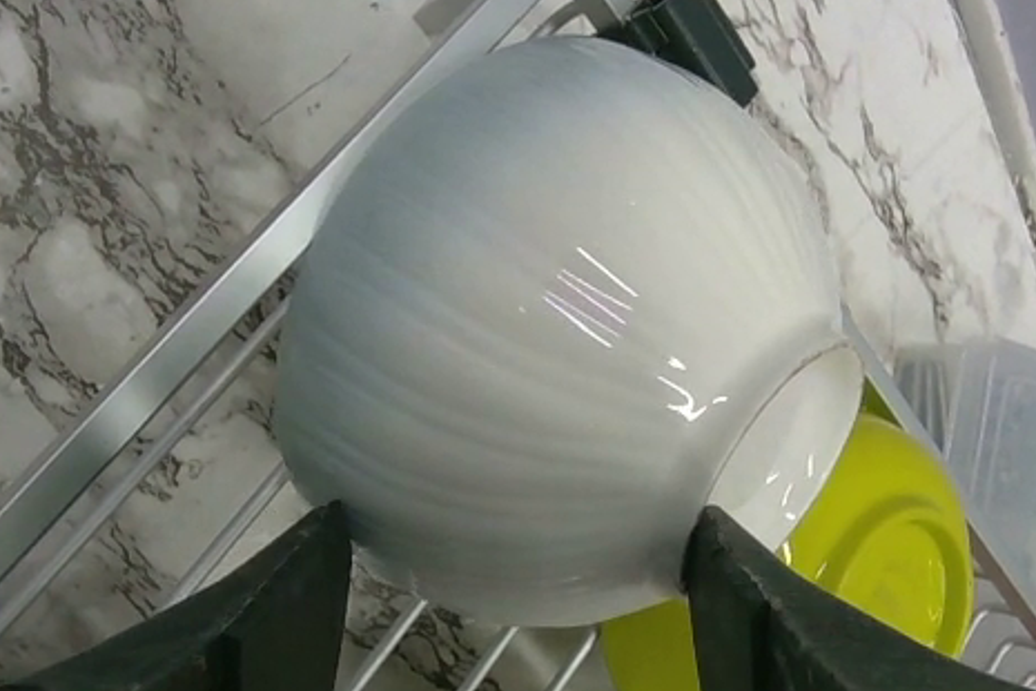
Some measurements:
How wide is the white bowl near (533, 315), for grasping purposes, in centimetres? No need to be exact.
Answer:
About 10 cm across.
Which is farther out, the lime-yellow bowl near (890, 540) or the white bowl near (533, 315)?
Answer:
The lime-yellow bowl, it's more distant.
